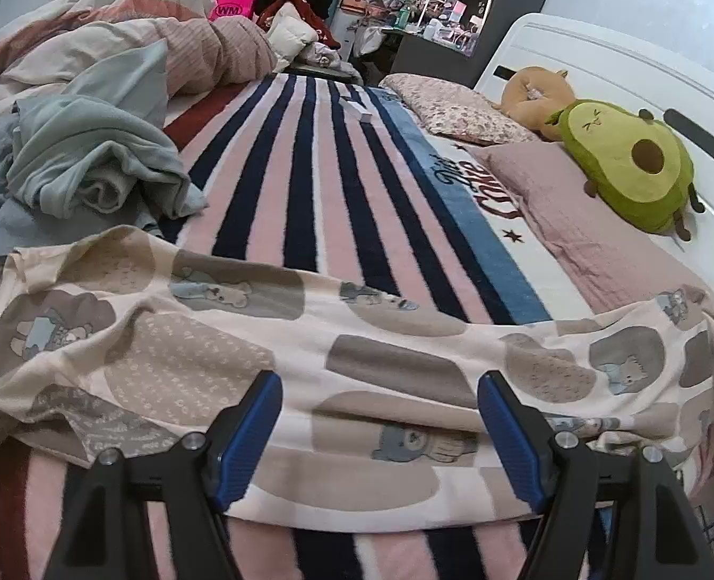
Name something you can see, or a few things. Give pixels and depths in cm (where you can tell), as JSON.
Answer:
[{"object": "pants", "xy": [329, 355], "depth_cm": 21.8}, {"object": "pink duvet", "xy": [190, 51], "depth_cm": 45.1}, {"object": "white headboard", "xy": [648, 79]}, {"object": "orange plush", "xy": [536, 89], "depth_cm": 80.5}, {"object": "striped blanket", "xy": [298, 196], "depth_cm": 38.3}, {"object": "small white box", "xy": [357, 111], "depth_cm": 71.5}]

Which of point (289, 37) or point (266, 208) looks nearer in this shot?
point (266, 208)

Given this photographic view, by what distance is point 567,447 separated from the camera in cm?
6.4

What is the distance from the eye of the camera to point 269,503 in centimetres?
13.5

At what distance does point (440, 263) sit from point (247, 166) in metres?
0.287

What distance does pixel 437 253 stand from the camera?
1.204ft

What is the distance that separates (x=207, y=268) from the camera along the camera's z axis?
0.760ft

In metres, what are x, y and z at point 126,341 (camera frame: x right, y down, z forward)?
(-0.149, 0.033, 0.169)

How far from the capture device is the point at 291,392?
0.178 metres

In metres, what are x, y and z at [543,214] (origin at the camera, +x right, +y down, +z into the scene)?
(0.318, -0.130, 0.484)

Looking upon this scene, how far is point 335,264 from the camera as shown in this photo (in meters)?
0.305

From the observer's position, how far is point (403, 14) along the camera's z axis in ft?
3.718

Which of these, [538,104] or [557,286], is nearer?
[557,286]

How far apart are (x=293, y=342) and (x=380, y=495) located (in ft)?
0.379

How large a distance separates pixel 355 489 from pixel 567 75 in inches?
49.62

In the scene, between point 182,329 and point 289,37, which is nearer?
point 182,329

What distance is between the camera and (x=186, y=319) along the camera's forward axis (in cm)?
19.4

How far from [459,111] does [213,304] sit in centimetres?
84.1
